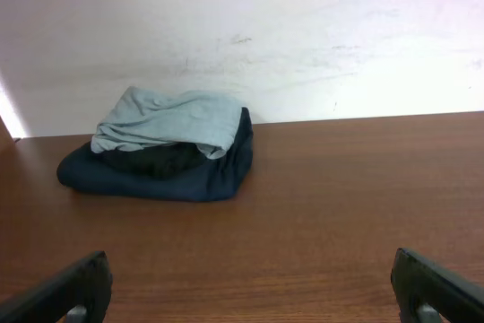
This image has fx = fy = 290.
The real-world width of the dark cloth seen at (159, 161) is close to 4 cm.
From the lens, the dark cloth seen at (159, 161) is about 41 cm away.
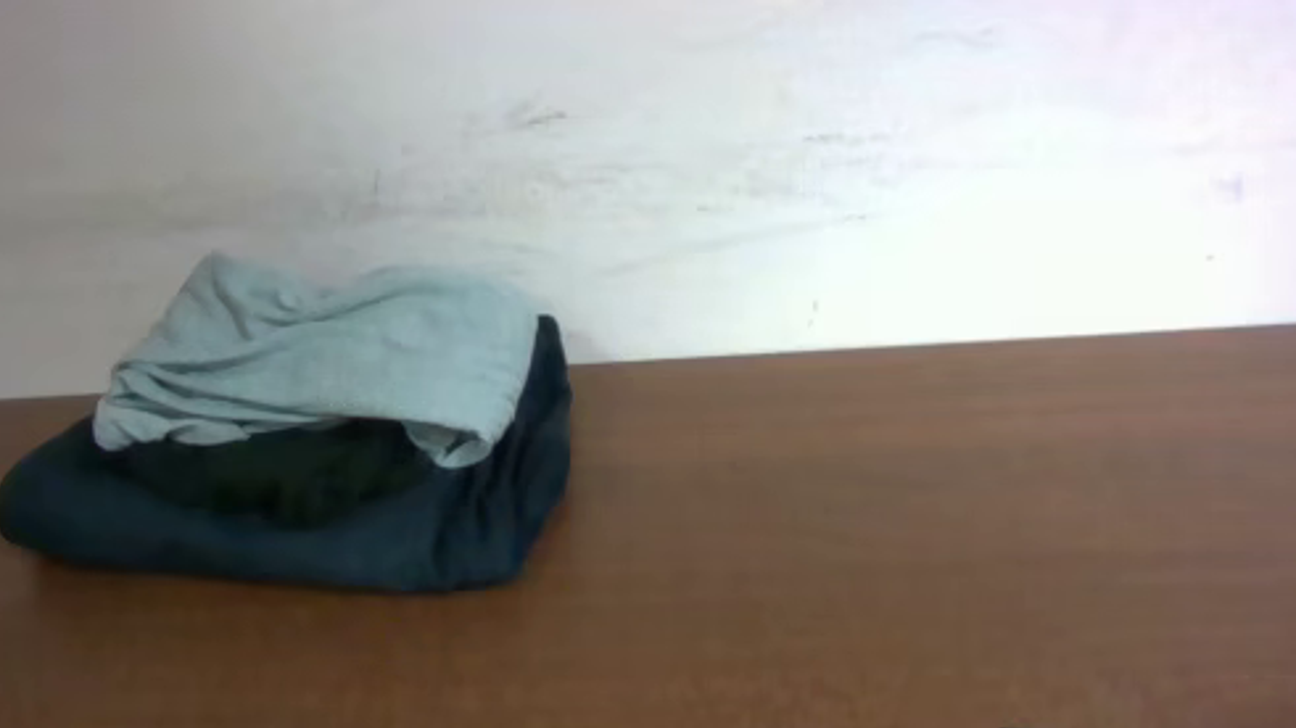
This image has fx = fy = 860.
From the lens, the dark blue garment is about 40 cm away.
